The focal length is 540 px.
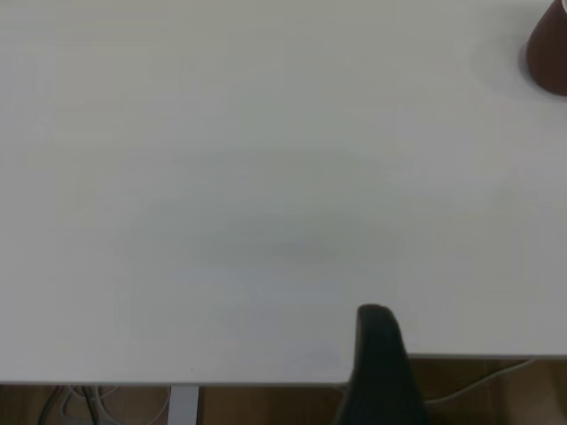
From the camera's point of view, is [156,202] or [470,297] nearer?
[470,297]

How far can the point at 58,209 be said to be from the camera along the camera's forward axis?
510mm

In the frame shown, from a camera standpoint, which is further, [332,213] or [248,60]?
[248,60]

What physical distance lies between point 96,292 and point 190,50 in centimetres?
28.0

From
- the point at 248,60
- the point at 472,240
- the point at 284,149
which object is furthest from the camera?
the point at 248,60

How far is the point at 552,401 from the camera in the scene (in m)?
1.090

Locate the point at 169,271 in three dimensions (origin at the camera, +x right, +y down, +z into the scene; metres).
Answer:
(-0.107, 0.047, 0.485)

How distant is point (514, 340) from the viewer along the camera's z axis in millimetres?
461

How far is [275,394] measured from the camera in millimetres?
1076

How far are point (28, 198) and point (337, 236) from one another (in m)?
0.292

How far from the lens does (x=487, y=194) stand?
0.521 meters

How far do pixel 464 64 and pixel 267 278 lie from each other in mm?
320

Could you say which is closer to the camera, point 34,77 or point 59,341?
point 59,341

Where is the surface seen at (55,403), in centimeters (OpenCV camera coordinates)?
(-47.5, 37.6, 111.4)

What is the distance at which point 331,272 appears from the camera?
1.594 feet

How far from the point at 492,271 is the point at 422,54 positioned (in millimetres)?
253

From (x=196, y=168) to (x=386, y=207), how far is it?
0.617 ft

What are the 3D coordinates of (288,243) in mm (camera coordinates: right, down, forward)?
(-1, 23, 497)

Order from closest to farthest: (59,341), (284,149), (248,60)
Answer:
(59,341)
(284,149)
(248,60)

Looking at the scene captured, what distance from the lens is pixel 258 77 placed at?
0.579 metres

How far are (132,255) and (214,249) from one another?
7.4 cm

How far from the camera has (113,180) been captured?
524 mm

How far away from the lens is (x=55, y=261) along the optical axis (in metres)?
0.488
